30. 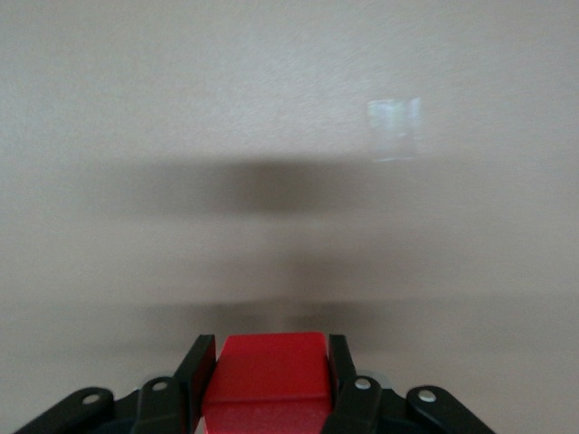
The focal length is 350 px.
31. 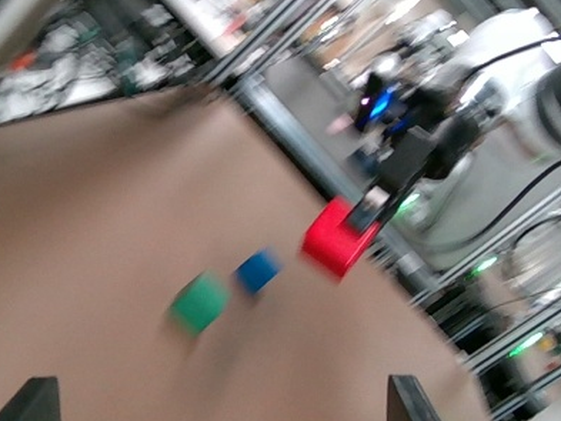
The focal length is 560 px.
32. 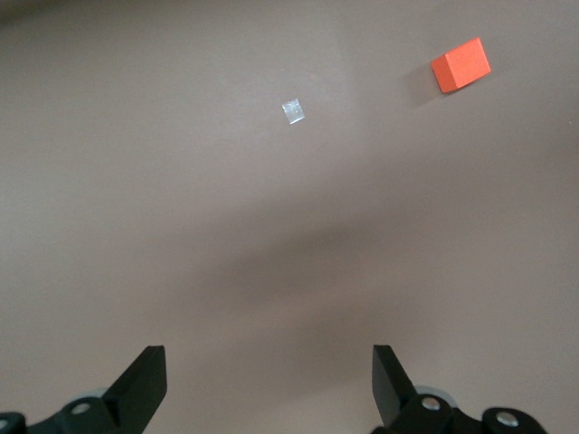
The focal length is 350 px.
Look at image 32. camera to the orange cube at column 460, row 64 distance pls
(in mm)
467 mm.
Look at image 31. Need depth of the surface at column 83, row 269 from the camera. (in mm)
Roughly 631 mm.
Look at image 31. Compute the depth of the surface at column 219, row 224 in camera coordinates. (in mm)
It's 1006 mm away.
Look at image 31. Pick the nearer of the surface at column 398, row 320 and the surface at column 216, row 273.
The nearer one is the surface at column 216, row 273.
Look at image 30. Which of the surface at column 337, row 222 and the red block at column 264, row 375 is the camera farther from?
My answer is the surface at column 337, row 222.
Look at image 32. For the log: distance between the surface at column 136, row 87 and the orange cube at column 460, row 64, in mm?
451 mm or so.
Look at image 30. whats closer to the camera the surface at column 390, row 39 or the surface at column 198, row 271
The surface at column 390, row 39 is closest.
